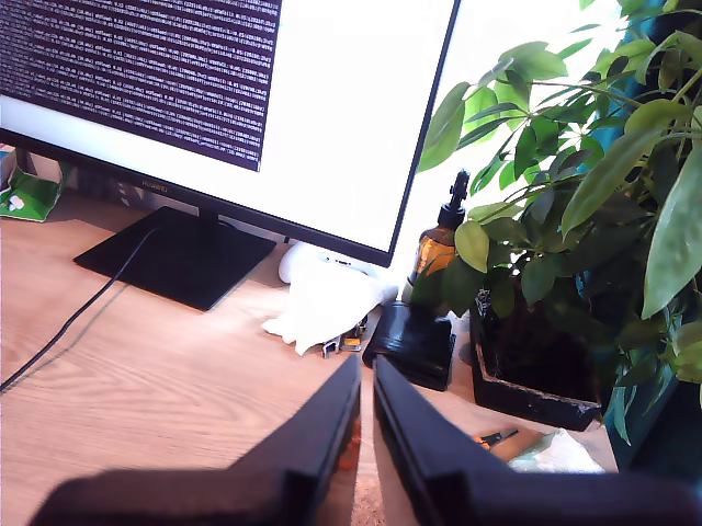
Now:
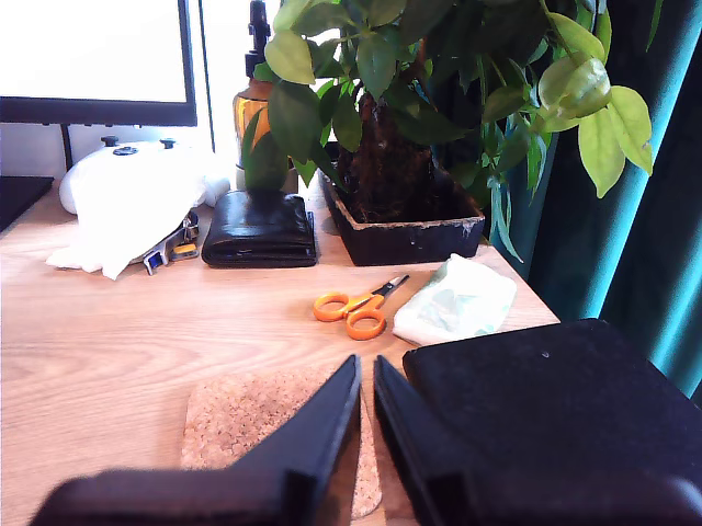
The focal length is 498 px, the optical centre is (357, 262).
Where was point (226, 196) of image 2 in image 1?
[393, 307]
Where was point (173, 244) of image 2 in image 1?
[345, 336]
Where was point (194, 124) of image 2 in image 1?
[387, 266]
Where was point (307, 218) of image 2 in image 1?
[449, 344]
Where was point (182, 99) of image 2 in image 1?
[386, 249]
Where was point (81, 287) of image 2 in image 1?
[279, 354]
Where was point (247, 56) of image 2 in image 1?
[442, 208]
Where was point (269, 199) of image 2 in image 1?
[424, 319]
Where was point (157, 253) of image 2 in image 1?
[333, 343]
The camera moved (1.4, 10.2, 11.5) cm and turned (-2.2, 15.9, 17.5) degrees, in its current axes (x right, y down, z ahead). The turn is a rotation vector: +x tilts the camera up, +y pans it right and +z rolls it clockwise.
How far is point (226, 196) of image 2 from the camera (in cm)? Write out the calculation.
Match in image 1: (393, 307)
Lens distortion: small
Corrected for the turn = (393, 307) rotated by (2.2, -15.9, -17.5) degrees = (265, 297)
Parallax in y = 297 − 196 = 101 px
Pixels from centre = 297 − 262 = 35 px
Depth = (focal length × move down − pixels from centre × move ahead) / parallax = (498 × 10.2 − 35 × 11.5) / 101 = (5079.6 − 402.5) / 101 = 4677.1 / 101 = 46.3 cm
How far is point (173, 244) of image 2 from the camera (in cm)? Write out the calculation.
Match in image 1: (345, 336)
Lens distortion: small
Corrected for the turn = (345, 336) rotated by (2.2, -15.9, -17.5) degrees = (226, 341)
Parallax in y = 341 − 244 = 97 px
Pixels from centre = 341 − 262 = 79 px
Depth = (focal length × move down − pixels from centre × move ahead) / parallax = (498 × 10.2 − 79 × 11.5) / 97 = (5079.6 − 908.5) / 97 = 4171.1 / 97 = 43.0 cm
